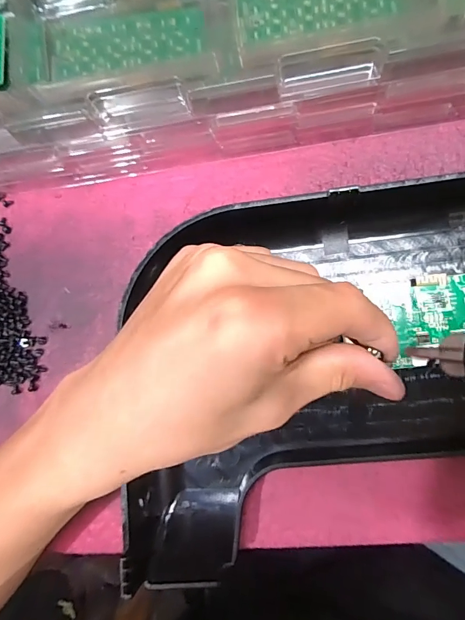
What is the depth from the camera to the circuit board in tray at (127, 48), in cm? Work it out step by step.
Edges: (50, 56), (204, 29)
Actual span parallel to the image plane ~ 9.6 cm
Span in pixels = sqrt((204 - 50)**2 + (56 - 29)**2) = 156 px
Focal length ~ 400 px
Distance = focal length * actual span / span in pixels = 400 * 9.6 / 156 = 24.6 cm
